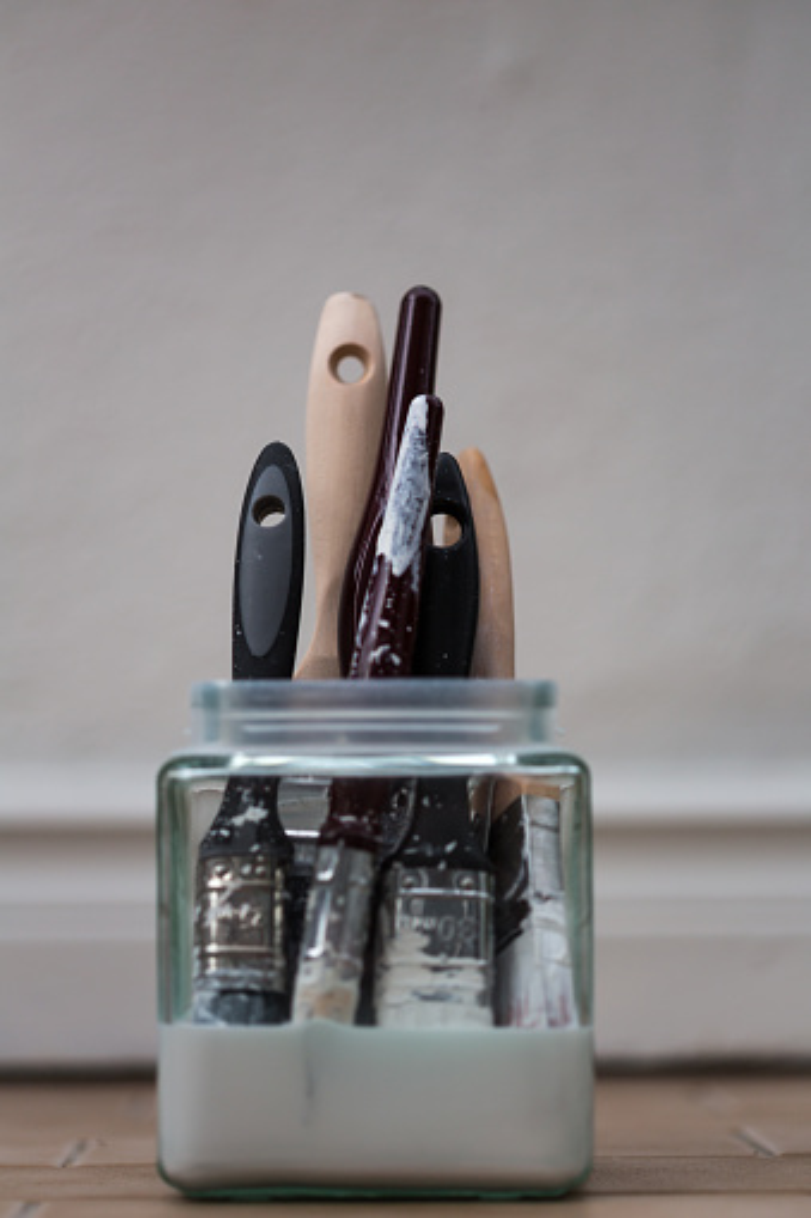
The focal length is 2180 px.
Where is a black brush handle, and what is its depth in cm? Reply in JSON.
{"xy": [446, 659], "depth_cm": 62.7}
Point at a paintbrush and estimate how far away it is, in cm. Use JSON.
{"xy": [369, 795], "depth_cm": 59.6}
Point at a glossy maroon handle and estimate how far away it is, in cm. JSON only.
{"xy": [388, 611], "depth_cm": 60.8}
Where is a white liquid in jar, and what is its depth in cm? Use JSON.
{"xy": [374, 1109], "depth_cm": 57.4}
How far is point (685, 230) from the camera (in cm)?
87.8
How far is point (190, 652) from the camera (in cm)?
85.3
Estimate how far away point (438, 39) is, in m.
0.874
